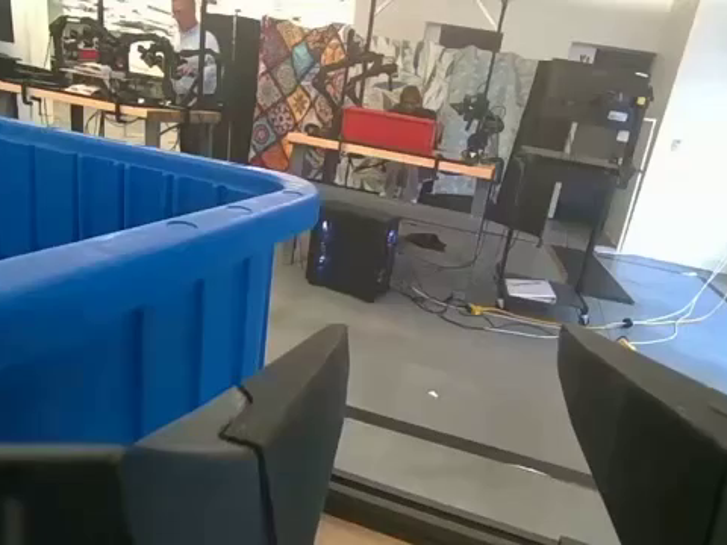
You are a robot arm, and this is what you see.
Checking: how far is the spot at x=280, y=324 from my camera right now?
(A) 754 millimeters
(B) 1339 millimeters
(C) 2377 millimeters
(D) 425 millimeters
C
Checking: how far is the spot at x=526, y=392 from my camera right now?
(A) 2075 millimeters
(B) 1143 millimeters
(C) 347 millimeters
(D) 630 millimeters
A
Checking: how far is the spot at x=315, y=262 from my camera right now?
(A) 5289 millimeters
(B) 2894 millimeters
B
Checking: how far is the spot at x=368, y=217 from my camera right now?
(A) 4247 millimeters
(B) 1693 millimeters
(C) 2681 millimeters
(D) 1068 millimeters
C
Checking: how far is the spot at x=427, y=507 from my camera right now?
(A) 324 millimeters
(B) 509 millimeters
A
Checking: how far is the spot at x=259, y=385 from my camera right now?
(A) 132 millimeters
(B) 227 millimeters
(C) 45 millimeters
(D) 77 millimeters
D
